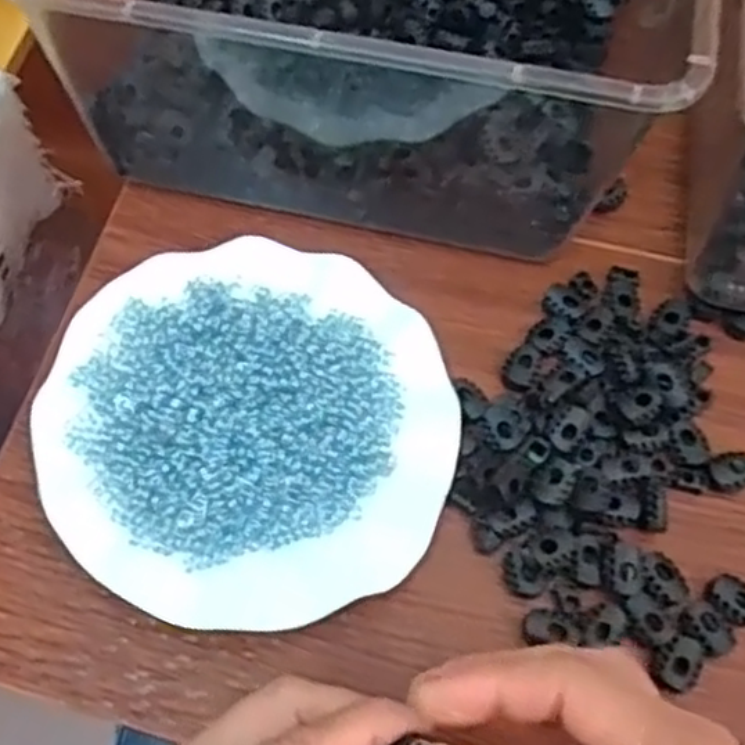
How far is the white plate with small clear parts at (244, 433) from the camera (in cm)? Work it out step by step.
Edge pixels: (30, 433), (461, 433)
Physical size ≈ 19.9 cm
Size in the image = 461 − 30 = 431 px
Focal length ≈ 910 px
Depth = focal length × physical size ÷ size in the image = 910 × 19.9 ÷ 431 = 42.0 cm
